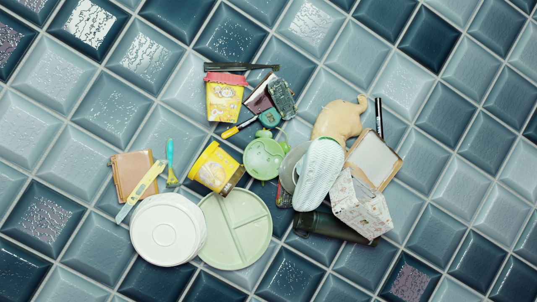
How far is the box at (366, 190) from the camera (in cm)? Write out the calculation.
Edge pixels: (396, 153), (345, 223)
True size parallel to the image plane ≈ 23.8 cm
Size in the image = √((396 - 345)² + (223 - 153)²) = 87 px
Focal length ≈ 380 px
Depth = focal length · true size / size in the image = 380 · 23.8 / 87 = 104.0 cm
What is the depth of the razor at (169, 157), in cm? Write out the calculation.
Edge pixels: (171, 138), (171, 187)
True size parallel to the image plane ≈ 13.2 cm
Size in the image = 187 - 138 = 49 px
Depth = focal length · true size / size in the image = 380 · 13.2 / 49 = 102.4 cm
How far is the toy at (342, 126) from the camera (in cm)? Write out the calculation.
Edge pixels: (366, 96), (344, 152)
True size parallel to the image plane ≈ 16.9 cm
Size in the image = √((366 - 344)² + (152 - 96)²) = 60 px
Depth = focal length · true size / size in the image = 380 · 16.9 / 60 = 107.0 cm
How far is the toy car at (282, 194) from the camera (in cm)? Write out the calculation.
Edge pixels: (279, 181), (278, 207)
True size parallel to the image plane ≈ 7.5 cm
Size in the image = √((279 - 278)² + (207 - 181)²) = 26 px
Depth = focal length · true size / size in the image = 380 · 7.5 / 26 = 109.6 cm
